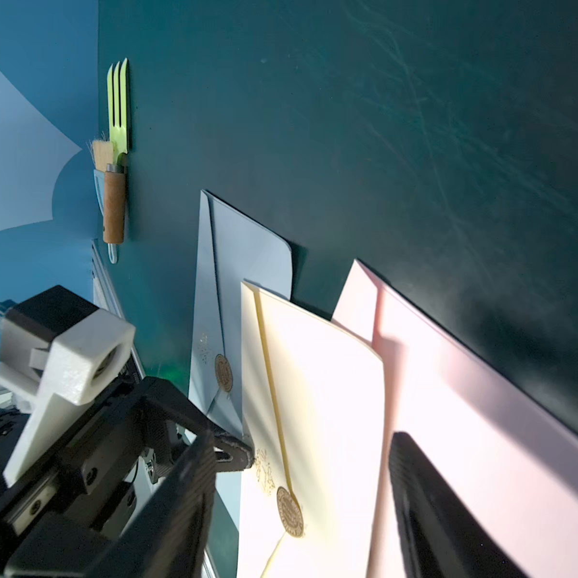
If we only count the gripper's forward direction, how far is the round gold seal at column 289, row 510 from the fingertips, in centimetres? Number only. 5
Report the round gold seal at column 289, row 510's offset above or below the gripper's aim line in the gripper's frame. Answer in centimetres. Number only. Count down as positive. 11
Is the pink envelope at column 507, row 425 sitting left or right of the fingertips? right
